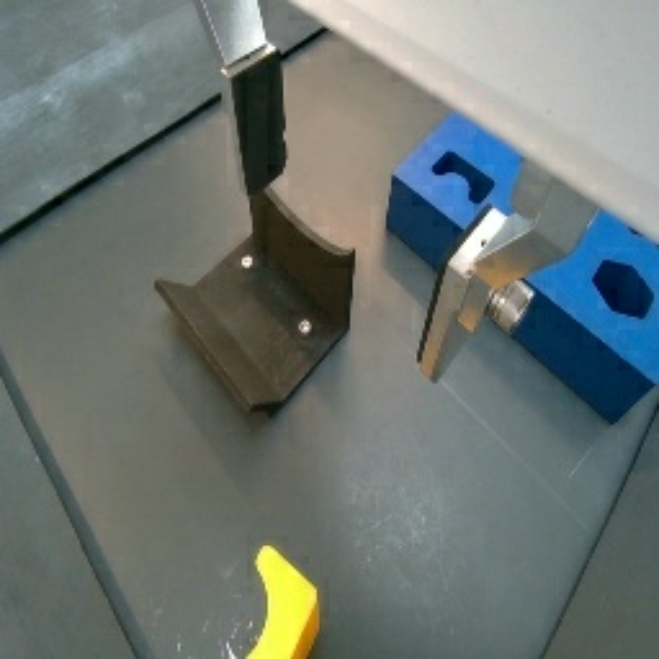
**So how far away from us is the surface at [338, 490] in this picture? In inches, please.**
11.3

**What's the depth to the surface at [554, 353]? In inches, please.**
12.5

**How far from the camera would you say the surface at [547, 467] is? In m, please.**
0.294

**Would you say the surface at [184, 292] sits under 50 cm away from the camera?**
Yes.

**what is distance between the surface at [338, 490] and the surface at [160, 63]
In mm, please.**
401

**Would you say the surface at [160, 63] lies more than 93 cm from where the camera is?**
No.

